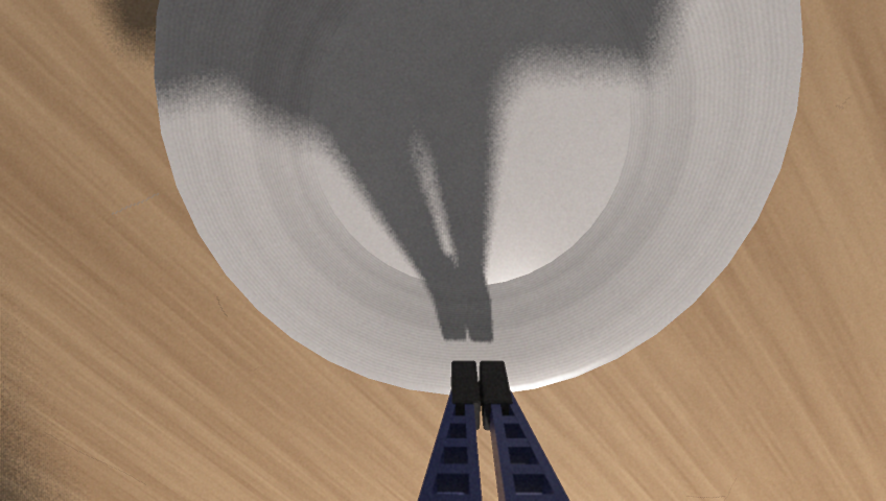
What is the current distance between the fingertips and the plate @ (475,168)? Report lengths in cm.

6.7 cm

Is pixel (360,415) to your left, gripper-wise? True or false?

True

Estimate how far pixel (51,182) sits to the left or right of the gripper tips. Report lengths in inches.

5.8 in left

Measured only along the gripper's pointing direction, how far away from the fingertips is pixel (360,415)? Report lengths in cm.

2.6 cm

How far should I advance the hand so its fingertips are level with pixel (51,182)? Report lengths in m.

0.028 m

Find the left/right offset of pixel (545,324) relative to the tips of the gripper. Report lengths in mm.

25 mm right

